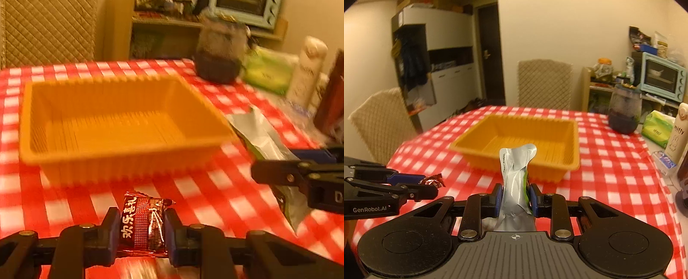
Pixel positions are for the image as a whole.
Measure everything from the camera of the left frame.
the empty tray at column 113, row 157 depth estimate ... 29.5 cm
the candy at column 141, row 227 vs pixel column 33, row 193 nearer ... The candy at column 141, row 227
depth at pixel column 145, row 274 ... 23.1 cm
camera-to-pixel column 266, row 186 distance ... 38.4 cm
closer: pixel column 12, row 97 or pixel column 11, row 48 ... Pixel column 12, row 97
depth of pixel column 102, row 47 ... 139.5 cm
